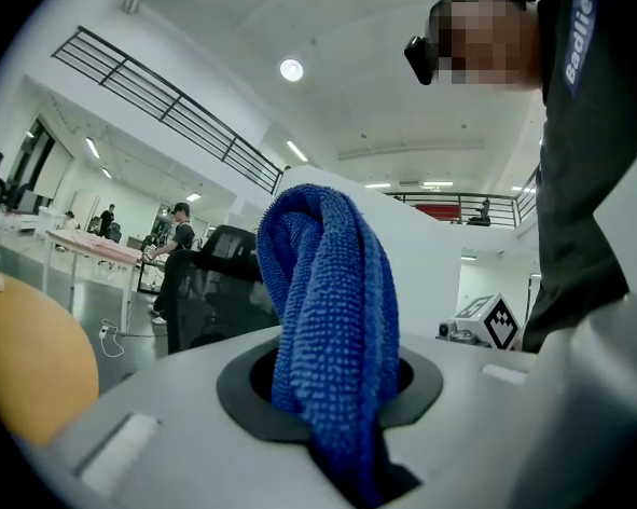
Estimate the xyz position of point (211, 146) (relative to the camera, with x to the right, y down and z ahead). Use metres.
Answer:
(-2.249, -2.211, 2.627)

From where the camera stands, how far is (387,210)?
238.7 centimetres

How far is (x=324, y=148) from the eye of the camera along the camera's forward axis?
5.367 metres

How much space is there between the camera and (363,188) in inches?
105.95

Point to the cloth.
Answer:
[330, 297]

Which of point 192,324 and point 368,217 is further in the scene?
point 368,217

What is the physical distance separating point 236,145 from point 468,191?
8.836 metres

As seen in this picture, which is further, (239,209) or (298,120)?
(298,120)

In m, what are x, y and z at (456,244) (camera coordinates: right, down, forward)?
(1.859, -0.114, 1.781)

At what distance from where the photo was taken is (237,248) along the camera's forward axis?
574 mm

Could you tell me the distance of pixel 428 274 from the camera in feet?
6.255

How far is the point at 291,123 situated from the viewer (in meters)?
3.914

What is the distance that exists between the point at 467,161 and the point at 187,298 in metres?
7.505

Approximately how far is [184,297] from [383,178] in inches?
308.34

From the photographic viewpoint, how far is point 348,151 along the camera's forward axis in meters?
5.725

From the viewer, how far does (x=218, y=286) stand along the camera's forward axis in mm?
538

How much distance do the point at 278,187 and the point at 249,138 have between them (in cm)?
145.9

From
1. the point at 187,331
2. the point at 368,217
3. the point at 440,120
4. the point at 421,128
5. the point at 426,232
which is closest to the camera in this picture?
the point at 187,331
